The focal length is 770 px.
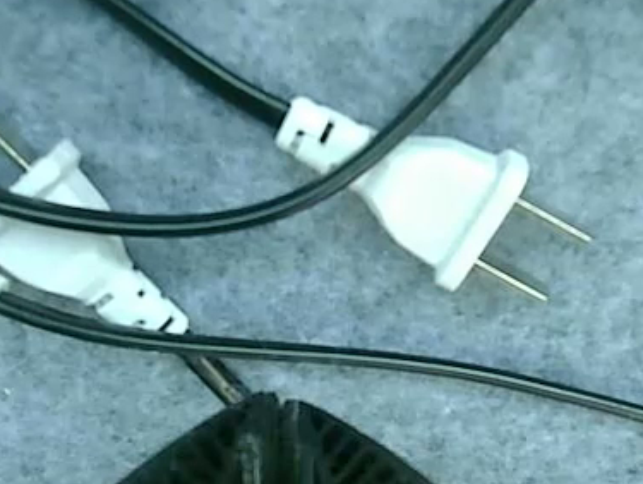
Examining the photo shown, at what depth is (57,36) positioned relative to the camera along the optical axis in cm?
12.9

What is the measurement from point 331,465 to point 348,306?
0.043 meters

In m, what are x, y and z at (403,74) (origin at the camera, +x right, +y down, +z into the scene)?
(0.014, -0.028, 0.129)

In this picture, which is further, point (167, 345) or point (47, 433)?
point (47, 433)

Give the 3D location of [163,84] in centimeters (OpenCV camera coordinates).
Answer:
(-2.6, -2.6, 13.1)

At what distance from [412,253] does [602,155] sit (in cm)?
3.7

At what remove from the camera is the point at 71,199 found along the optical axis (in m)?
0.131

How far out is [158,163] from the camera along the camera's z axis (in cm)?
13.6

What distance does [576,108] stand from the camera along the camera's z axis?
0.427 feet

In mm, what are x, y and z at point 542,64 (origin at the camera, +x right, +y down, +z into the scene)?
(36, -29, 127)

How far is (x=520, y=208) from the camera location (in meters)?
0.138

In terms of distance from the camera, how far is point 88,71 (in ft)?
0.429

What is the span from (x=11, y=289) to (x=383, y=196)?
74mm

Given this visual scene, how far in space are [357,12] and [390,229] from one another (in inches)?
1.39

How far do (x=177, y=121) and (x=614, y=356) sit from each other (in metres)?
0.094

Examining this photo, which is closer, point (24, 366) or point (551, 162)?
point (551, 162)

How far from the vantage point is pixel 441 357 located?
15.0cm

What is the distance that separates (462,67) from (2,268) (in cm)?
8.8

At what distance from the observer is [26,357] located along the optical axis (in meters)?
0.154

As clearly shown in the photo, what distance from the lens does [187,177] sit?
13.7cm
